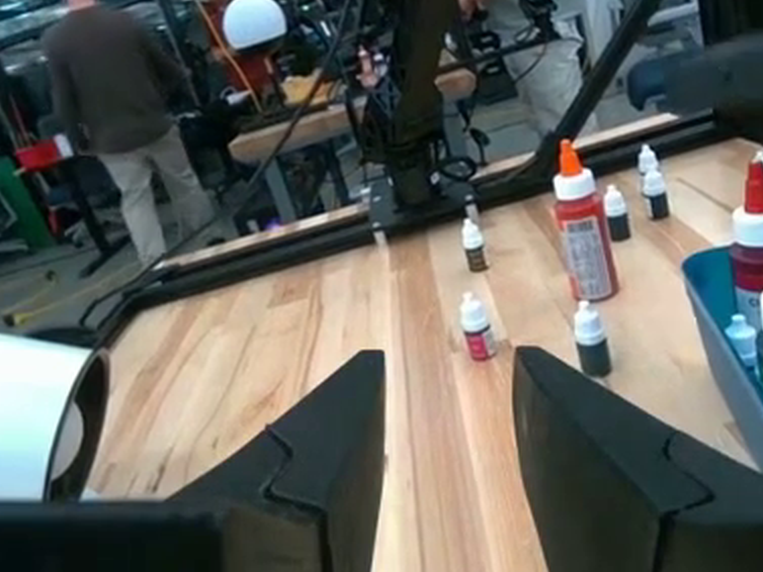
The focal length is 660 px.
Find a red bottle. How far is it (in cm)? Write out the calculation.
Position in the image: (579, 209)
Edges: (565, 140), (597, 300)
Size in the image = sqrt((597 - 565)**2 + (300 - 140)**2) = 163 px
Physical size ~ 12.3 cm
Distance = focal length * physical size / size in the image = 660 * 12.3 / 163 = 49.8 cm
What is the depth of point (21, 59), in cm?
397.3
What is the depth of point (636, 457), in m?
0.068
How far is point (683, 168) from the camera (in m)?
0.689
